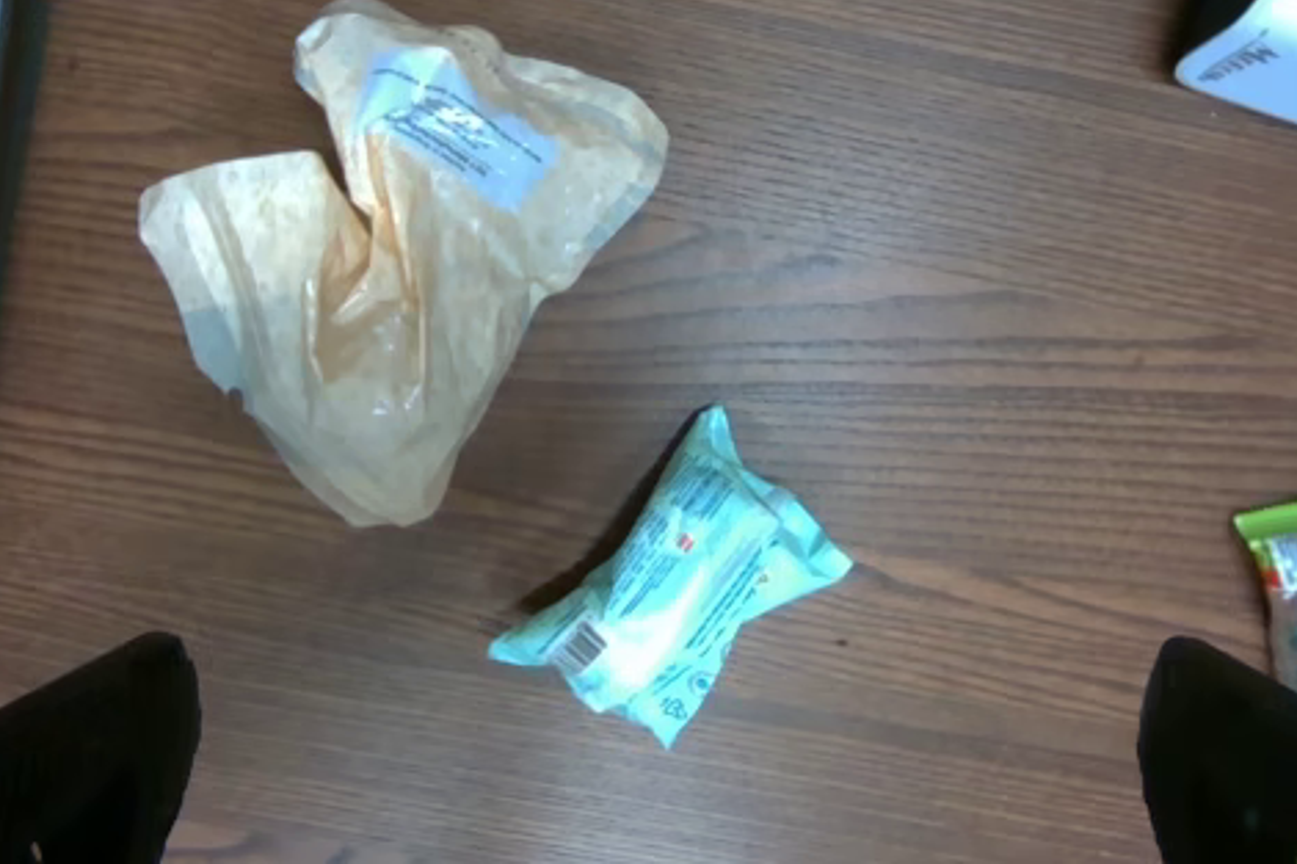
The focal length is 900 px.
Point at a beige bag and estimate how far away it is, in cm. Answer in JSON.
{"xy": [357, 302], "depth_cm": 30.4}
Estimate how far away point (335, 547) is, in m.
0.37
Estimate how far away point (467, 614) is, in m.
0.38
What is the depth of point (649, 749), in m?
0.38
